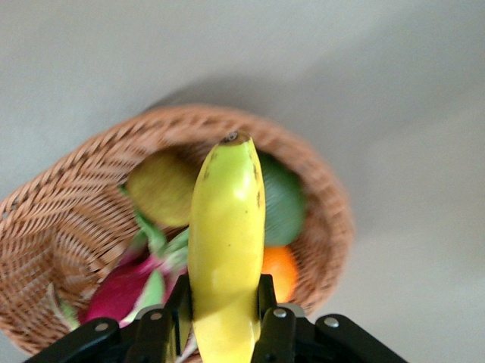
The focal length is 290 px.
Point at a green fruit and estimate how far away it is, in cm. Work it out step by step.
Pixel: (284, 200)
Opposite edges: (280, 162), (287, 244)
Size in pixels = √((287 - 280)² + (244 - 162)²) = 82 px
Physical size ≈ 6.5 cm
Distance = focal length · physical size / size in pixels = 290 · 6.5 / 82 = 23.0 cm
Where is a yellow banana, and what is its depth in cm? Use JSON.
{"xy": [226, 235], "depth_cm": 12.9}
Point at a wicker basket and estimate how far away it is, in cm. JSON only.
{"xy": [60, 219], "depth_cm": 28.5}
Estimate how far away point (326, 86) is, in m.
0.25
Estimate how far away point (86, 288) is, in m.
0.32
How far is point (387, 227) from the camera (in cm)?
31.2
